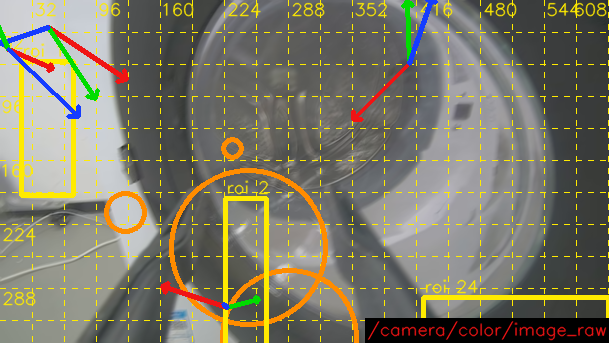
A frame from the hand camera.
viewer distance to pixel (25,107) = 83.1cm
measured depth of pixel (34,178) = 93.2cm
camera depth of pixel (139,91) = 30.8cm
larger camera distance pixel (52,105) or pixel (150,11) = Pixel (52,105)
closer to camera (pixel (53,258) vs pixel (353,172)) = Pixel (353,172)
